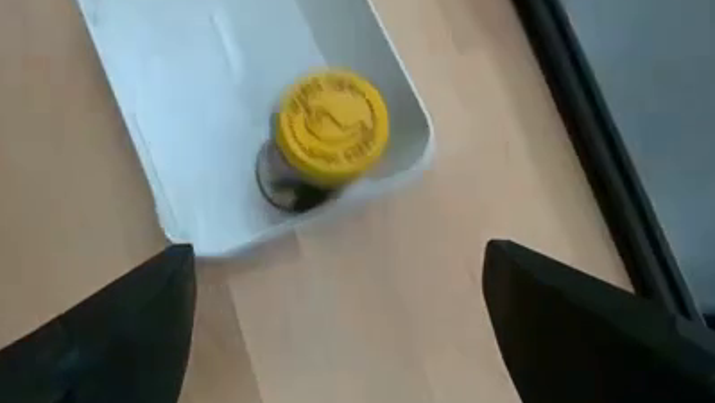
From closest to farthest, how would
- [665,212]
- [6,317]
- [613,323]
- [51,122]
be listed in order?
[613,323] → [6,317] → [51,122] → [665,212]

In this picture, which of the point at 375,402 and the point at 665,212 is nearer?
the point at 375,402

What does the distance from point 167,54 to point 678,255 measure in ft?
1.17

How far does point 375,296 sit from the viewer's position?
0.35 meters

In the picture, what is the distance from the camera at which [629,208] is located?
388 mm

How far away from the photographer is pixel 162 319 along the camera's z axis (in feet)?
0.27

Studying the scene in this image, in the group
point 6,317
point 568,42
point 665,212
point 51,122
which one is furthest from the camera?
point 665,212

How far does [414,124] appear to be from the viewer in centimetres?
29.8

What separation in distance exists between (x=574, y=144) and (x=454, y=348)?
15.7cm

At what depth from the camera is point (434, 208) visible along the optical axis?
1.215ft

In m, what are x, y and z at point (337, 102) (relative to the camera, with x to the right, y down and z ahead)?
(-0.009, -0.042, 0.250)

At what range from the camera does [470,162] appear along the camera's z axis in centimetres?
38.3

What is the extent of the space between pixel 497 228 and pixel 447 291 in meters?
0.05

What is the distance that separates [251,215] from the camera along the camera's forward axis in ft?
1.11

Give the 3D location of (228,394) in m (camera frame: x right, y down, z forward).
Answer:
(-0.072, 0.107, 0.320)

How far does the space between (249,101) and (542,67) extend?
0.654 ft

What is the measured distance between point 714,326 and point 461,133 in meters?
0.20

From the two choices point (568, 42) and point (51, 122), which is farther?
point (568, 42)

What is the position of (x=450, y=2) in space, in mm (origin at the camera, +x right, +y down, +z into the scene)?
(62, -136, 403)

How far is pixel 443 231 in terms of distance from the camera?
36.9 centimetres

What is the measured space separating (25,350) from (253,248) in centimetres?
27.6

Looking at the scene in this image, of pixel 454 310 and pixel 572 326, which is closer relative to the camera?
pixel 572 326

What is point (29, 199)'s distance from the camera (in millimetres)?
312
